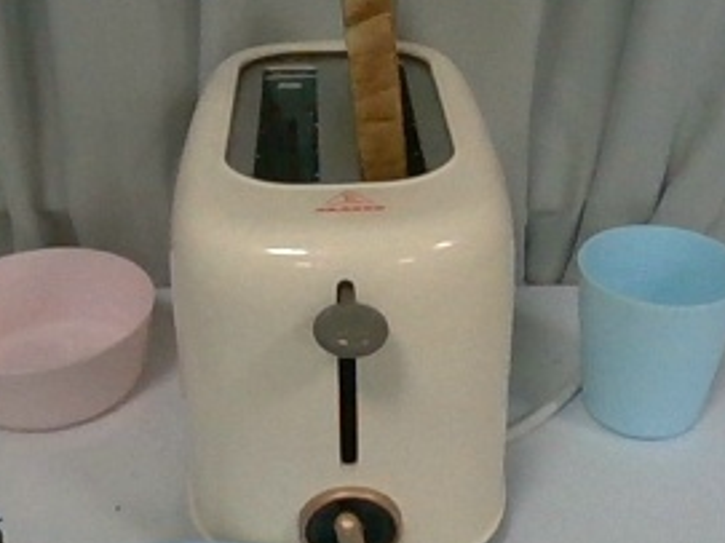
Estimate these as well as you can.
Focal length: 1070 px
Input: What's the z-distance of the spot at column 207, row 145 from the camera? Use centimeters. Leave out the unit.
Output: 42.2
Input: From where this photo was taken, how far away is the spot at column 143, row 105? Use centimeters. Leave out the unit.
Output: 54.5
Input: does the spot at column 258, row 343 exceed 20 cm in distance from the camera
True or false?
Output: True.
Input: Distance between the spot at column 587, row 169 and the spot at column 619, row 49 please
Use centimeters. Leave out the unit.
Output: 6.9
